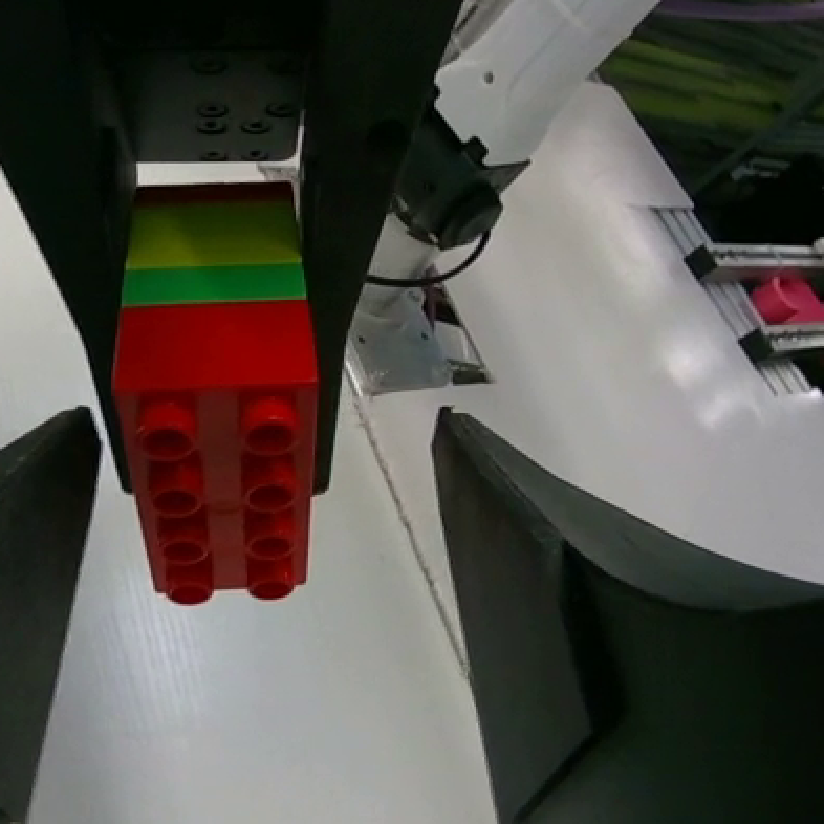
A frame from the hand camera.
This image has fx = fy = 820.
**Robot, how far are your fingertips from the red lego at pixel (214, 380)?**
I'd put it at 25 mm.

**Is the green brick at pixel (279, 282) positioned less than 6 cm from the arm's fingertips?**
yes

